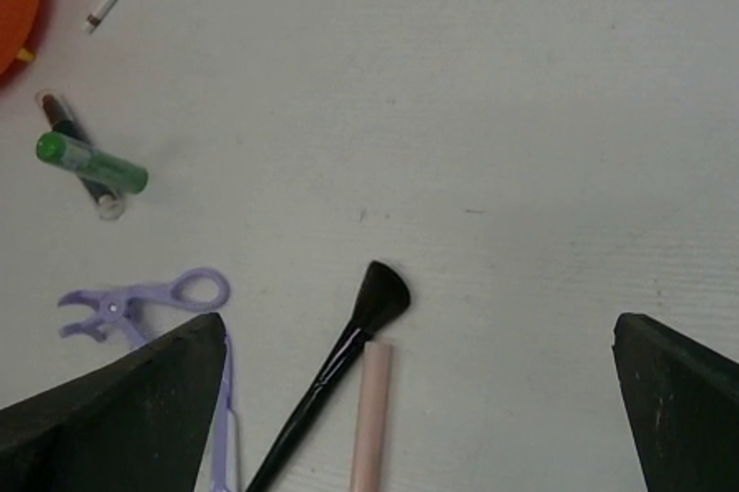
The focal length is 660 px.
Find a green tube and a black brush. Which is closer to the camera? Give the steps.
Green tube: at (58, 150), depth ≈ 36.0 cm
Black brush: at (384, 298), depth ≈ 32.5 cm
Depths: 32.5 < 36.0
Closer to the camera: black brush
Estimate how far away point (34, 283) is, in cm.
43.4
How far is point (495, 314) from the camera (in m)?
0.311
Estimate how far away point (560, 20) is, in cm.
33.5
